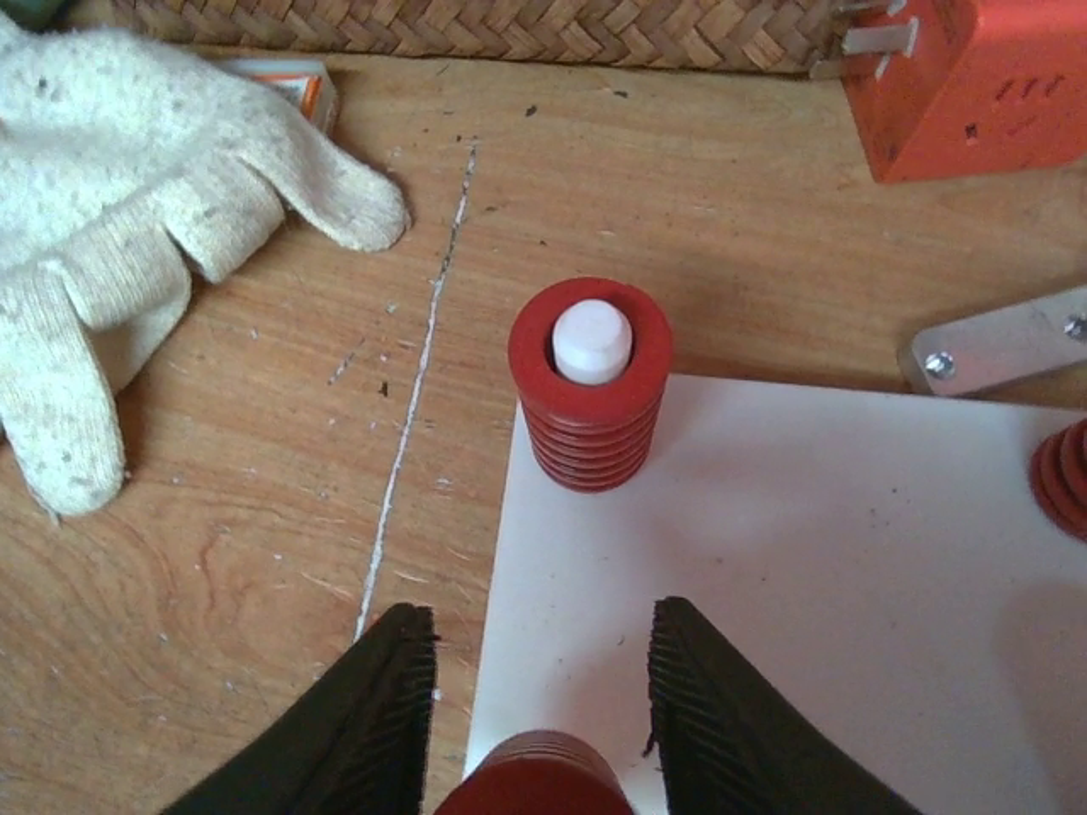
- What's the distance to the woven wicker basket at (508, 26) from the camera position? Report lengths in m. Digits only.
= 0.208
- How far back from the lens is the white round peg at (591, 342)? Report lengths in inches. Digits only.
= 4.4
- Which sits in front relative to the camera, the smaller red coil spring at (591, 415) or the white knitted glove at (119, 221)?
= smaller red coil spring
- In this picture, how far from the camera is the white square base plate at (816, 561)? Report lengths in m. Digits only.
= 0.152
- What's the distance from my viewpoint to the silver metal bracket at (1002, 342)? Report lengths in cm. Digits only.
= 17.6
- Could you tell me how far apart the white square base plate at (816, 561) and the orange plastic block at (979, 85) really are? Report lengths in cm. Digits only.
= 13.0
